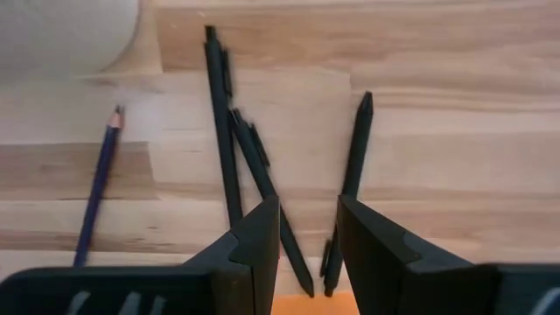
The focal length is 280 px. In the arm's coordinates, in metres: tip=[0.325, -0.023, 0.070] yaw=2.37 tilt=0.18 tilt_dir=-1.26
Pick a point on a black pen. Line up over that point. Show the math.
Black pen: at (364, 115)
Where the gripper would land: (320, 153)
Offset right in the image ≈ 0.027 m
Offset up in the image ≈ 0.026 m
Image right, in the arm's axes = (cos(yaw), sin(yaw)) = (cos(2.37), sin(2.37)) = (-0.717, 0.697)
Image up, in the arm's axes = (-sin(yaw), cos(yaw)) = (-0.697, -0.717)
Move = offset right × image right + offset up × image up = 0.027 × (-0.717, 0.697) + 0.026 × (-0.697, -0.717) = (-0.037, 0.000) m
Goal = tip + move = (0.325, -0.023) + (-0.037, 0.000) = (0.288, -0.023) m
Distance to move = √((-0.037)² + 0.000²) = 0.037 m
Lined up to begin with (within 0.02 m)? 0.037 ≥ 0.02, so no
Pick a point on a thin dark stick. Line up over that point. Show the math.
Thin dark stick: at (115, 122)
Where the gripper would land: (320, 153)
Offset right in the image ≈ -0.140 m
Offset up in the image ≈ 0.019 m
Image right, in the arm's axes = (cos(yaw), sin(yaw)) = (cos(2.37), sin(2.37)) = (-0.717, 0.697)
Image up, in the arm's axes = (-sin(yaw), cos(yaw)) = (-0.697, -0.717)
Move = offset right × image right + offset up × image up = -0.140 × (-0.717, 0.697) + 0.019 × (-0.697, -0.717) = (0.087, -0.111) m
Goal = tip + move = (0.325, -0.023) + (0.087, -0.111) = (0.412, -0.134) m
Distance to move = √(0.087² + (-0.111)²) = 0.141 m
Lined up to begin with (within 0.02 m)? 0.141 ≥ 0.02, so no
